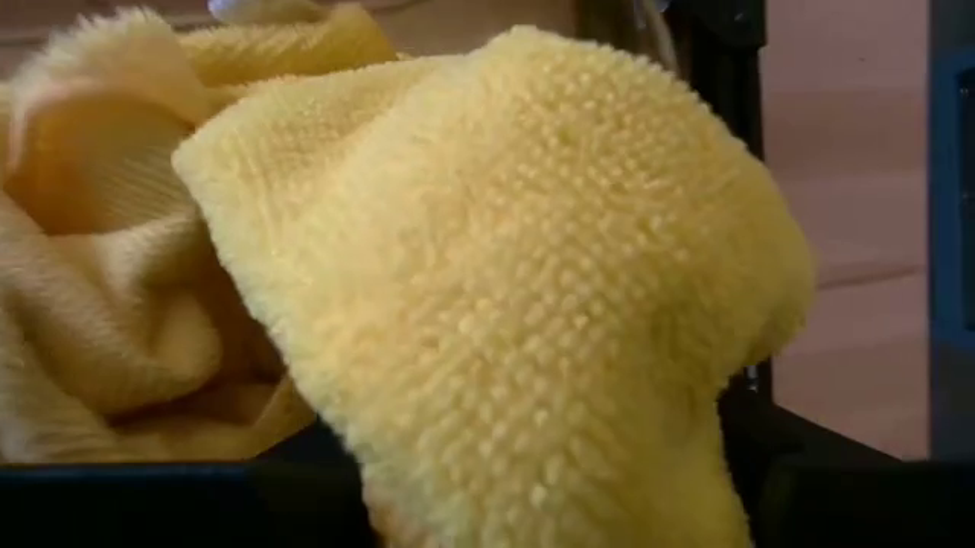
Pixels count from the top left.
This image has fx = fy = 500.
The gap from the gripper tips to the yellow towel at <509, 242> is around 2.1 inches.
